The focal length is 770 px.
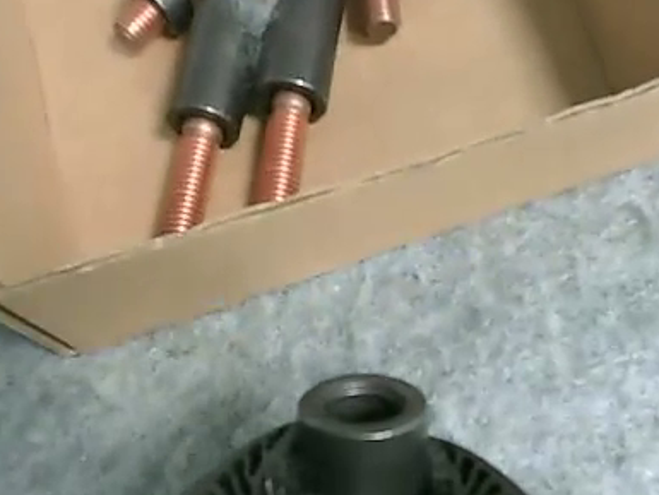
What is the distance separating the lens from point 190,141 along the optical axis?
18.6 cm

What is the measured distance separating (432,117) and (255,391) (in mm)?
79

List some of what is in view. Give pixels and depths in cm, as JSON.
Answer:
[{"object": "cardboard box", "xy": [353, 237], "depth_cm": 16.7}]

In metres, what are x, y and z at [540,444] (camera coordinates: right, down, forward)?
(0.043, 0.040, 0.152)

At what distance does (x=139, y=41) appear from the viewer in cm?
20.9

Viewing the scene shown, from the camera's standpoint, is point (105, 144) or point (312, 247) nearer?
point (312, 247)

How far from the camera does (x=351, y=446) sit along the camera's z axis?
106mm

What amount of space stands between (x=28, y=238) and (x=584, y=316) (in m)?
0.118

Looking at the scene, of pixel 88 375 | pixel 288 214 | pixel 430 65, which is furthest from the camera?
pixel 430 65

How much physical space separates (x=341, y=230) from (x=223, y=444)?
52 millimetres

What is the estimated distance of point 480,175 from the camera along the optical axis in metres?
0.157

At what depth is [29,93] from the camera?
20.3cm

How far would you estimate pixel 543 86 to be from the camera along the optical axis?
18.9 cm

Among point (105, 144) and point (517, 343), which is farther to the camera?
point (105, 144)

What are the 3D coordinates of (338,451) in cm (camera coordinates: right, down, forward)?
(0.1, 2.9, 10.7)

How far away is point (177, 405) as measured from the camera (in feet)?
0.560

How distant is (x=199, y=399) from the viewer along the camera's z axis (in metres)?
0.170

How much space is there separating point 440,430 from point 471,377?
13mm
